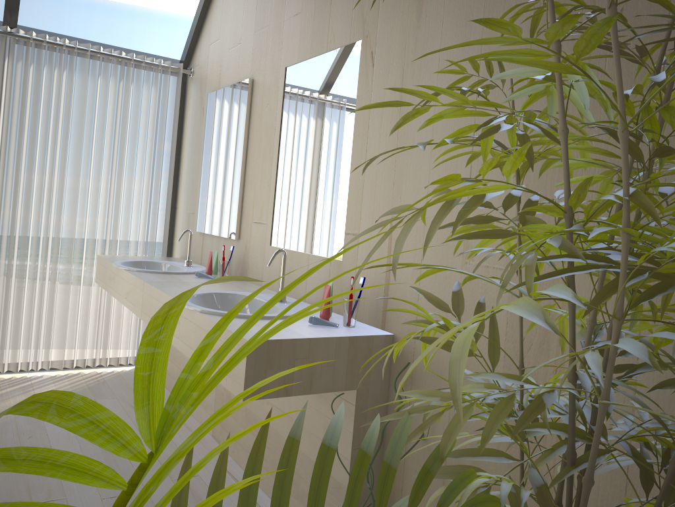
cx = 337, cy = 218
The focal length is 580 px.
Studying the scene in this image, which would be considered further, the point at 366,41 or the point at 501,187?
the point at 366,41

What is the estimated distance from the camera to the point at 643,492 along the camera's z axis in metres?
1.22

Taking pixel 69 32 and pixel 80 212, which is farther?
pixel 69 32

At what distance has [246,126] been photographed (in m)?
3.14

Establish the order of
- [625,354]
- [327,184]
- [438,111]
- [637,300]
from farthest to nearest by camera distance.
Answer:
1. [327,184]
2. [438,111]
3. [625,354]
4. [637,300]

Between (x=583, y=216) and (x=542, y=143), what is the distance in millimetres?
497

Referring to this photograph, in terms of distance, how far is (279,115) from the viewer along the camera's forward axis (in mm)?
2838

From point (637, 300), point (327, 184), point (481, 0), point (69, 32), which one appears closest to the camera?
point (637, 300)

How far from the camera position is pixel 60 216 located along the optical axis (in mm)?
3656

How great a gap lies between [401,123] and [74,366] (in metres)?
3.59

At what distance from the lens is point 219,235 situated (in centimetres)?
334

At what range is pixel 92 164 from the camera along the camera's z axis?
12.4 ft

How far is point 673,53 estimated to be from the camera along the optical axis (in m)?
0.89

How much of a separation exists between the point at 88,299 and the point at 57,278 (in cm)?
24

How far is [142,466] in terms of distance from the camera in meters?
0.25

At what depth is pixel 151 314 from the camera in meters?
2.56

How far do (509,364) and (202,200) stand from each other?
2509 millimetres

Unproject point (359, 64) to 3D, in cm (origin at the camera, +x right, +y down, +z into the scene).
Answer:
(9, -60, 226)

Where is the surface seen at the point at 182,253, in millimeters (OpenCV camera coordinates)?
(-1054, 240, 3960)

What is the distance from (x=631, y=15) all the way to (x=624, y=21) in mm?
672

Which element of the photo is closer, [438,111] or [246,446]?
[438,111]

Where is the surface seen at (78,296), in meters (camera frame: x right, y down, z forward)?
(-1.66, 0.50, 3.73)

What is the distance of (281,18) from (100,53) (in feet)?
4.91
